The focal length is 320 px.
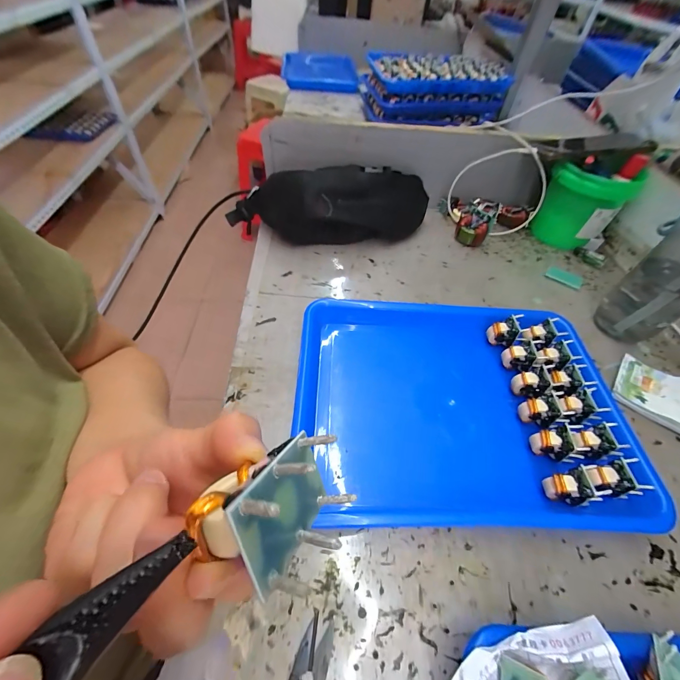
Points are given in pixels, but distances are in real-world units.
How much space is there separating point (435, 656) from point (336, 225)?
508 millimetres

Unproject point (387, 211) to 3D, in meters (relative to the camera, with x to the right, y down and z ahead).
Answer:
(0.075, -0.202, 0.503)

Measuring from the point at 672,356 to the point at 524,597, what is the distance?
1.208ft

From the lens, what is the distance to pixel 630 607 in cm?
24.0

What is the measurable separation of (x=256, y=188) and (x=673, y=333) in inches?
24.43

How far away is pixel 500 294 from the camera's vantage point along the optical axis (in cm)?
46.5

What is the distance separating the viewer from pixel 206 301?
1487 mm

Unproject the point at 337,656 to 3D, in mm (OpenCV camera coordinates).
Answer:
(-2, 222, 218)

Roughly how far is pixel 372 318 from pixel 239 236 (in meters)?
1.69

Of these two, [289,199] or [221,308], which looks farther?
[221,308]

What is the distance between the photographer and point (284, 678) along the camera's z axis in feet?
0.69

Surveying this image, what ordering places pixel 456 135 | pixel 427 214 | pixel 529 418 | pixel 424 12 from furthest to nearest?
pixel 424 12 → pixel 427 214 → pixel 456 135 → pixel 529 418

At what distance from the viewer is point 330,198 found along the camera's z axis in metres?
0.48

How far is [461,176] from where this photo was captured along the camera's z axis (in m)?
0.55

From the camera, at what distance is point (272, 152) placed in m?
0.54

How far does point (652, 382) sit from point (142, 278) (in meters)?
2.27

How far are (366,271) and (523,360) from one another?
0.24m

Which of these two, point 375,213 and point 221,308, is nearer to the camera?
point 375,213

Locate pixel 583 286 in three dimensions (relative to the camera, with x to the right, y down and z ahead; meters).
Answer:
(0.370, -0.083, 0.479)

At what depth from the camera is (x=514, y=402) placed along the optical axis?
35.0 centimetres

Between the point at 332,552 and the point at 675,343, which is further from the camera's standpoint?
the point at 675,343

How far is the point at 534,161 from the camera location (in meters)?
0.49

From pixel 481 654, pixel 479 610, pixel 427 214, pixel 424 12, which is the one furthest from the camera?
pixel 424 12
